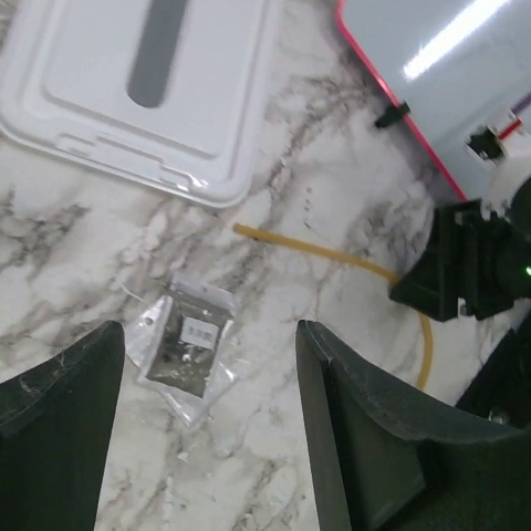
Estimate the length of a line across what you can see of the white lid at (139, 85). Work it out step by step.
Actual size ≈ 21.7 cm
Edge pixels: (0, 62), (263, 106)
Apparent size = sqrt((263 - 0)^2 + (106 - 62)^2) = 267 px
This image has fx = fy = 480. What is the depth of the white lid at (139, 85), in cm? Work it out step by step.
Distance from the camera = focal length * actual size / apparent size = 480 * 21.7 / 267 = 39.0 cm
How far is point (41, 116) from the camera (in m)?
0.361
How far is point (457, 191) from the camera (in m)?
0.506
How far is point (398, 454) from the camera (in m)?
0.063
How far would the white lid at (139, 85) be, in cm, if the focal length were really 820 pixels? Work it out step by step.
Distance from the camera = focal length * actual size / apparent size = 820 * 21.7 / 267 = 66.6 cm
